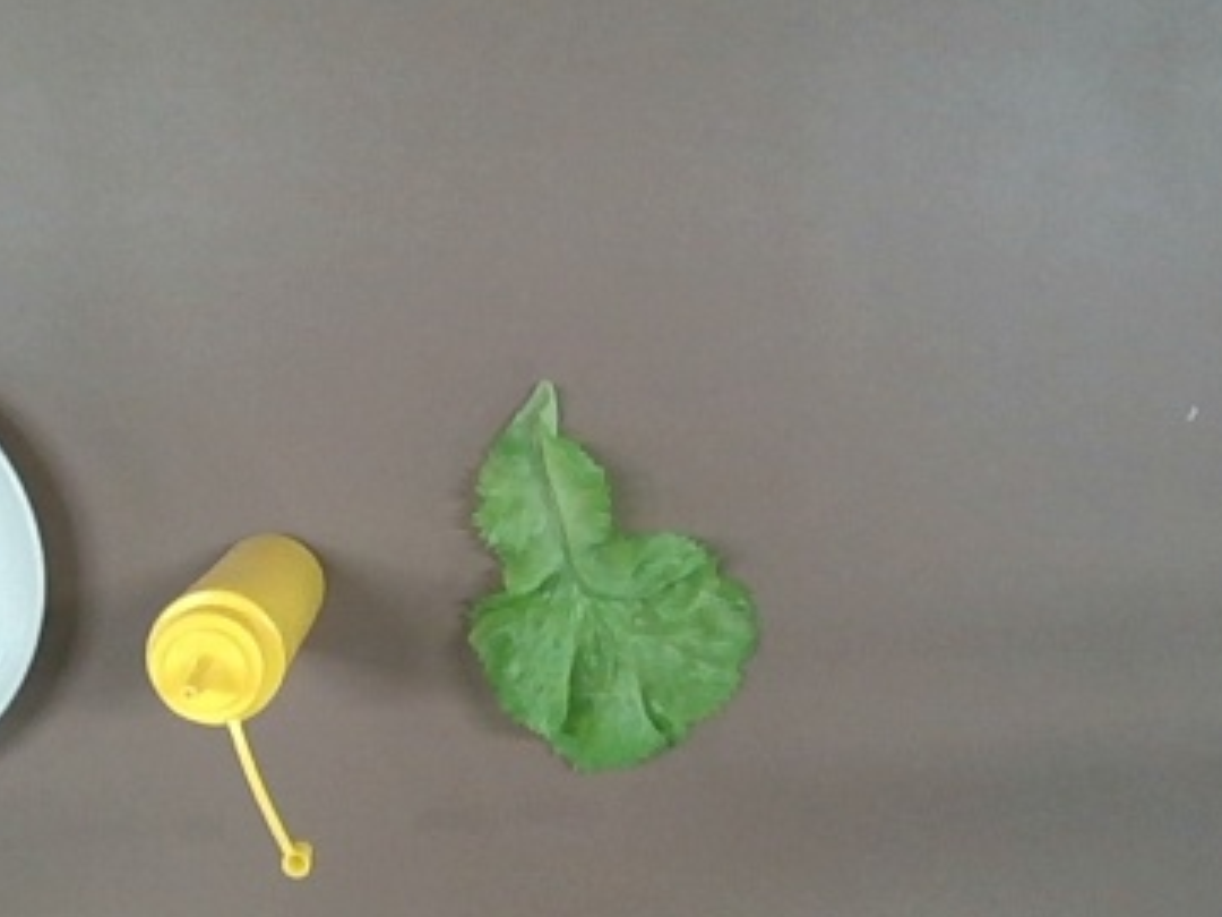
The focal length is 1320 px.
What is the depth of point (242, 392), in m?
0.57
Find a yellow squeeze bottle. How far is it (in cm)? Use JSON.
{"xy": [229, 640], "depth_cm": 43.6}
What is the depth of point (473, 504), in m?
0.58
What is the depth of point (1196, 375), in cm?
56.6
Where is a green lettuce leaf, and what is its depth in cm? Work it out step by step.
Pixel: (612, 640)
Endpoints: (477, 494), (695, 722)
Span in the image = sqrt((695 - 477)^2 + (722 - 494)^2) = 315 px
Real span: about 14.1 cm
Depth = focal length * real span / span in the image = 1320 * 14.1 / 315 = 59.1 cm
